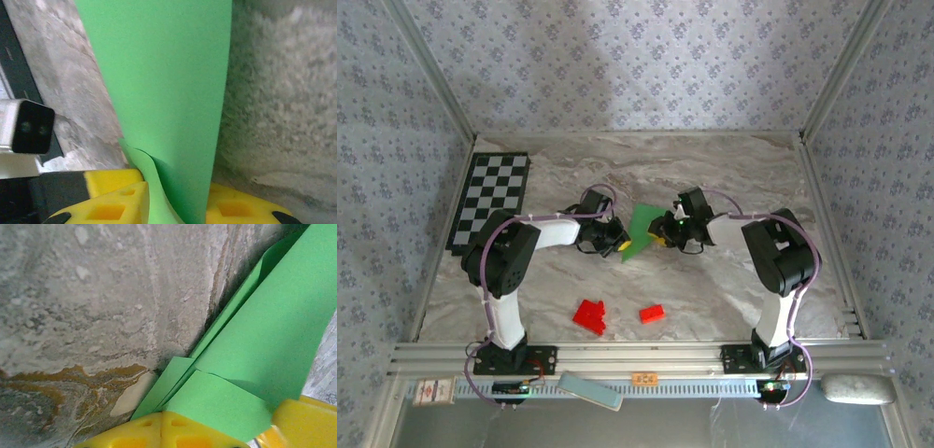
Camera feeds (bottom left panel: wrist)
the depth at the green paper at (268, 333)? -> About 102 mm.
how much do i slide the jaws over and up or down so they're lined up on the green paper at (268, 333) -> Correction is 50 mm to the right and 30 mm up.
